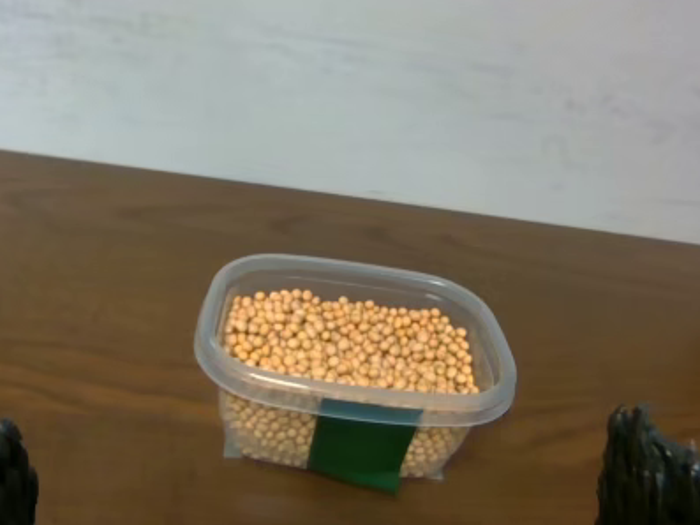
How far does the point at (235, 2) lie from the point of view of this shot?
52.5 centimetres
What distance separates the point at (485, 20) from the camera?
55.6 centimetres
Which sits closer to the camera, the point at (448, 413) or the point at (328, 238), in this frame?
The point at (448, 413)
